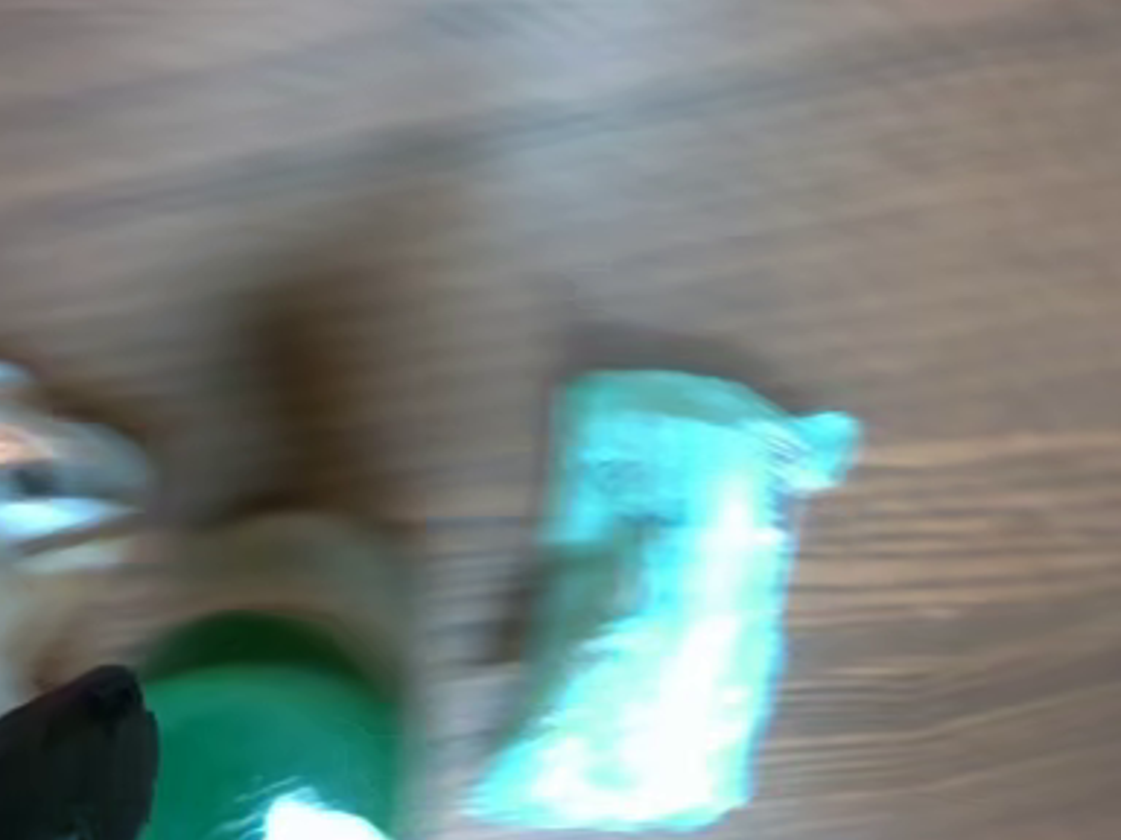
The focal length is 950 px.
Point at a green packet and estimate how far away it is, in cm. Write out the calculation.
Location: (687, 462)
Edge pixels: (618, 830), (716, 380)
Size in the image = sqrt((716 - 618)**2 + (830 - 380)**2) = 461 px
Physical size ~ 11.8 cm
Distance from the camera = focal length * physical size / size in the image = 950 * 11.8 / 461 = 24.3 cm
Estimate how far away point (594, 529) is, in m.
0.240
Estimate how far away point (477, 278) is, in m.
0.239
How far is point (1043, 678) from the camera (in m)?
0.295
